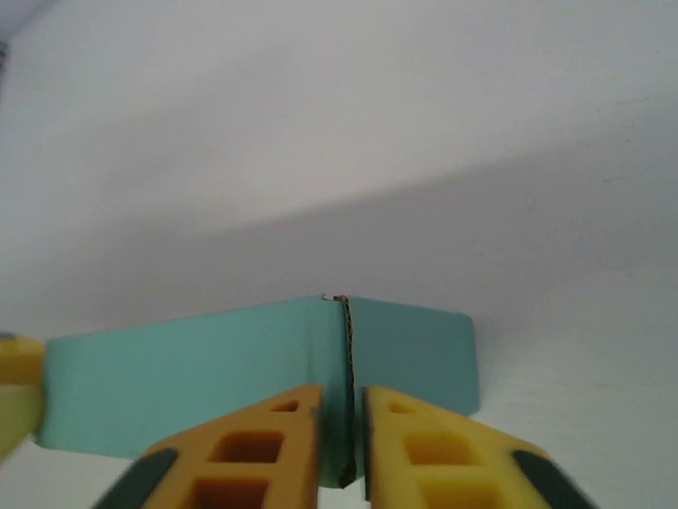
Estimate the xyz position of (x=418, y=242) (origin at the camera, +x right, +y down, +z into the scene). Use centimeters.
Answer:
(3.8, -0.6, 20.5)

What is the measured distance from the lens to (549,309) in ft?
0.551

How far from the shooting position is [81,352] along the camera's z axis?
6.59 inches

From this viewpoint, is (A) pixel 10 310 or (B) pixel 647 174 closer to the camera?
(B) pixel 647 174

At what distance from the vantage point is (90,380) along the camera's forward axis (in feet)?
0.527

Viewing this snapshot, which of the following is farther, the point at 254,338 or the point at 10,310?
the point at 10,310

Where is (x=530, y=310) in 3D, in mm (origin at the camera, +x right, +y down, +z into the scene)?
(79, 23, 172)

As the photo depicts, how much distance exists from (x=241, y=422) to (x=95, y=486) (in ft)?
1.044

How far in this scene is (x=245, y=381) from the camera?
11.6cm

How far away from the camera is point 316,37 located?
276mm

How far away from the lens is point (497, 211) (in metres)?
0.187

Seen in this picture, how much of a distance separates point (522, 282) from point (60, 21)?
677 mm

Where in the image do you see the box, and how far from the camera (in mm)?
(191, 371), 130 mm

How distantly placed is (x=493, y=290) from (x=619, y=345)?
50 millimetres

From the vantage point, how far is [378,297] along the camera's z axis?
21.0cm

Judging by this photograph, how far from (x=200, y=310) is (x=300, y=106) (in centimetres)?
15.2

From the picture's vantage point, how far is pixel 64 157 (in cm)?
45.8

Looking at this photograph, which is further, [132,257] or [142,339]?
[132,257]
